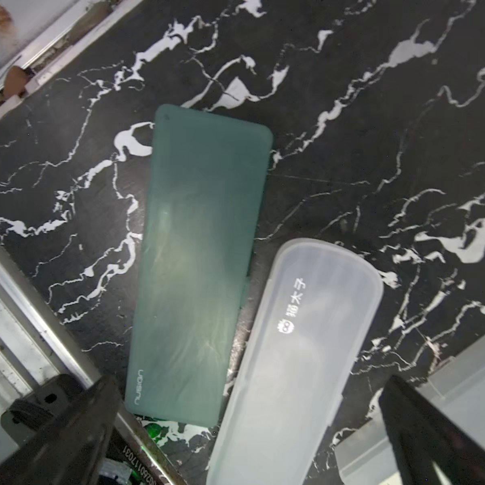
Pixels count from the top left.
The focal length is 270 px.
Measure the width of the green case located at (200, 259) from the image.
Approx. 0.068 m.
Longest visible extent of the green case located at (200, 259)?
Approx. 0.194 m.
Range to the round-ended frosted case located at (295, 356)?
Approx. 0.189 m.
